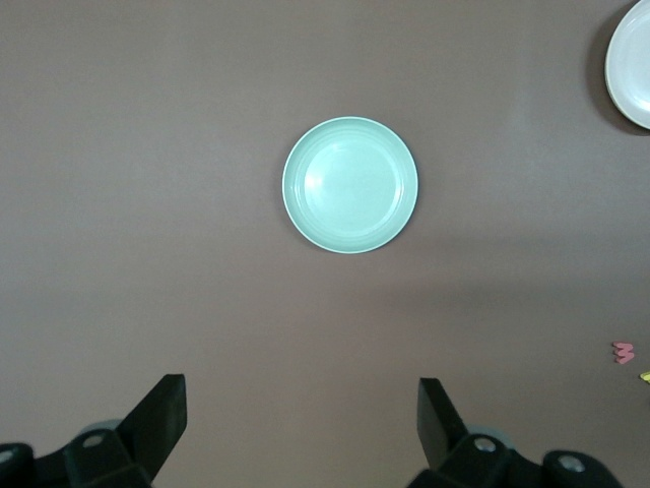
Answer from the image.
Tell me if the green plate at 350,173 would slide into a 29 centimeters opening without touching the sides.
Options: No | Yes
Yes
